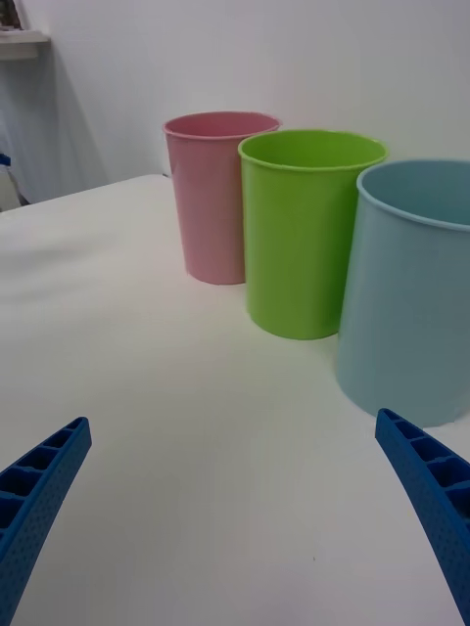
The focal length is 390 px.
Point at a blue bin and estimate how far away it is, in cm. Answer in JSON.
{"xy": [412, 294], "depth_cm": 30.6}
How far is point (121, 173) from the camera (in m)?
1.213
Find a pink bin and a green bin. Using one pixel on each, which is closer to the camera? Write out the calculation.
Pink bin: pixel (216, 206), depth ~ 52.1 cm
Green bin: pixel (305, 245), depth ~ 41.1 cm
Compare the depths: 41.1 < 52.1
Closer to the camera: green bin
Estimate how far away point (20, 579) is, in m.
0.087
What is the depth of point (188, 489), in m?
0.341
